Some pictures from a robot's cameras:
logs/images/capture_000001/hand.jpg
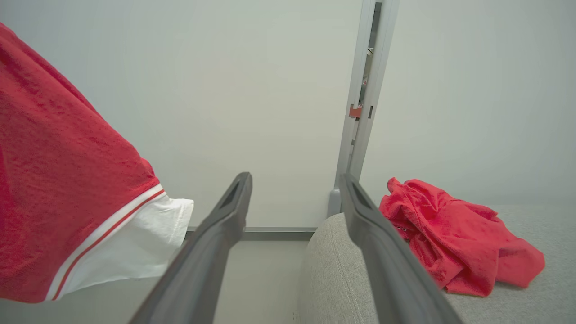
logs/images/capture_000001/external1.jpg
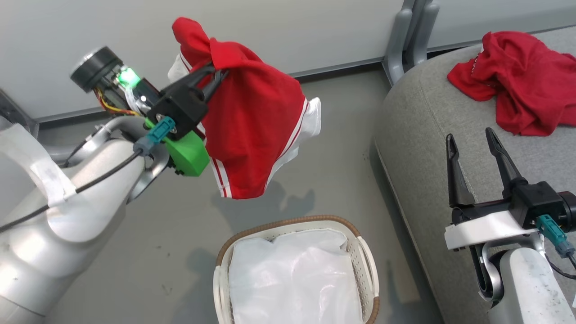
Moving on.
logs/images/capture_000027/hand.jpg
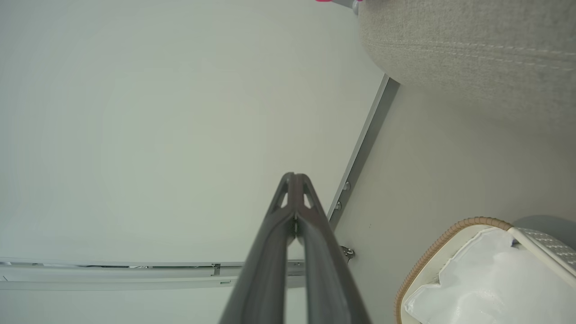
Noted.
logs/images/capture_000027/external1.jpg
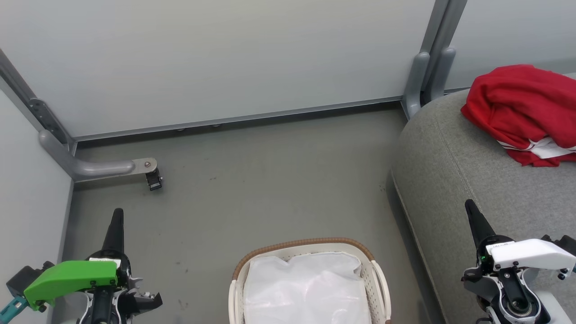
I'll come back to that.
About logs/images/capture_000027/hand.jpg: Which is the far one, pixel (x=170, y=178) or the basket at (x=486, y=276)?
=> pixel (x=170, y=178)
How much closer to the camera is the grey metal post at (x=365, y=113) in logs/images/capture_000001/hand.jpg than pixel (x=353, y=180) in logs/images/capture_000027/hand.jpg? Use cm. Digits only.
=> 23.4
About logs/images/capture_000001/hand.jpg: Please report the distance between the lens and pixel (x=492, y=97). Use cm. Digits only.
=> 56.0
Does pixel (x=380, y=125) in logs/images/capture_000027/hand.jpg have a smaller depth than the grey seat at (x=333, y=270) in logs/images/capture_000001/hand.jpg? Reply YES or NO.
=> NO.
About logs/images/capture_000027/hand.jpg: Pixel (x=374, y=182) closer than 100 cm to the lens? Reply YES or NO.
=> YES.
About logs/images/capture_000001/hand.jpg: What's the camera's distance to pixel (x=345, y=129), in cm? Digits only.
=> 58.7
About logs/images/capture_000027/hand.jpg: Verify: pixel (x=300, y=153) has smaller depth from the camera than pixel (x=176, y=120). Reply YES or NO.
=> NO.
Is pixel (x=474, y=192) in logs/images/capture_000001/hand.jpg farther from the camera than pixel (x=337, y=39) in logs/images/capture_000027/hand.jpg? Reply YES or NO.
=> YES.
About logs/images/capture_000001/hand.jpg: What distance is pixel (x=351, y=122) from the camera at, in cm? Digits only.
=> 58.3
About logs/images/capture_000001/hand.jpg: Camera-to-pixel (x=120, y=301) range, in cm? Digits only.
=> 55.4
